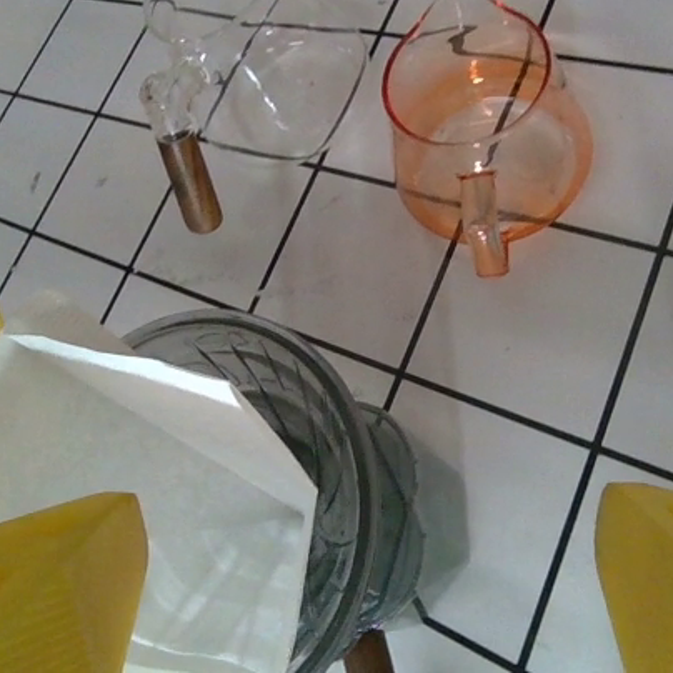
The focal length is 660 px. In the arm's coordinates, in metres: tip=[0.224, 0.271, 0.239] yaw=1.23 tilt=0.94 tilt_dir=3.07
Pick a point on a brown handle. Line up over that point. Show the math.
Brown handle: pixel (180, 152)
Where the gripper would land: (546, 558)
Offset right in the image: about -0.148 m
Offset up in the image: about 0.193 m
Image right, in the arm's axes = (cos(yaw), sin(yaw)) = (cos(1.23), sin(1.23)) = (0.334, 0.942)
Image up, in the arm's axes = (-sin(yaw), cos(yaw)) = (-0.942, 0.334)
Move = offset right * image right + offset up * image up = -0.148 * (0.334, 0.942) + 0.193 * (-0.942, 0.334) = (-0.231, -0.075) m
Target = tip + move = (0.224, 0.271) + (-0.231, -0.075) = (-0.007, 0.196) m
Length of the move = sqrt((-0.231)^2 + (-0.075)^2) = 0.243 m
Lined up before the move (within 0.02 m)? 0.243 >= 0.02, so no
